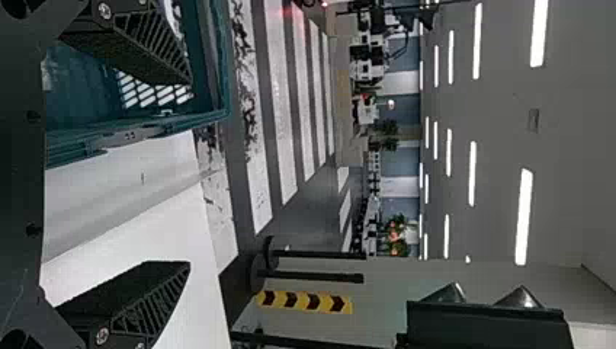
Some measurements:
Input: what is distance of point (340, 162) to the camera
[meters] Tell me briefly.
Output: The depth is 6.75 m.
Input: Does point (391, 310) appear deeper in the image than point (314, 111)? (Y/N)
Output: N.
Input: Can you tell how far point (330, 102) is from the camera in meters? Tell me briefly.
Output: Looks like 6.17 m.
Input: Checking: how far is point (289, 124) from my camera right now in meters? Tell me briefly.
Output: Around 3.59 m.
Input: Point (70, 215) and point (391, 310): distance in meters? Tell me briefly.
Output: Looks like 2.40 m.
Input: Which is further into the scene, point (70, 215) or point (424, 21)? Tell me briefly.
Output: Point (424, 21).
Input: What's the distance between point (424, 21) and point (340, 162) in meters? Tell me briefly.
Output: 3.06 m
